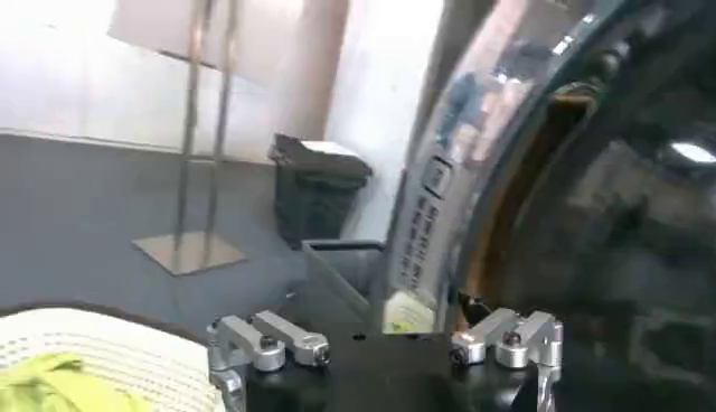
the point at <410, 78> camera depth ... 149 cm
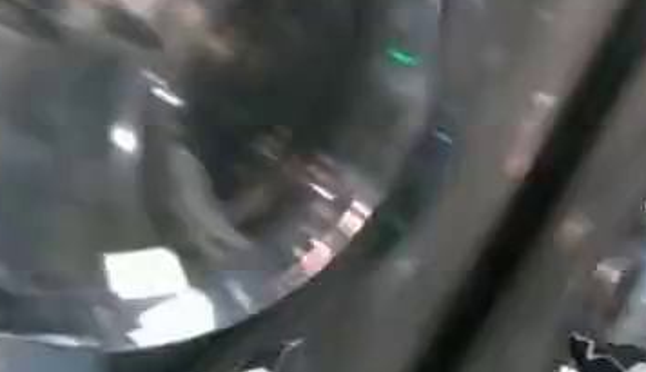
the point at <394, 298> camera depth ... 62 cm
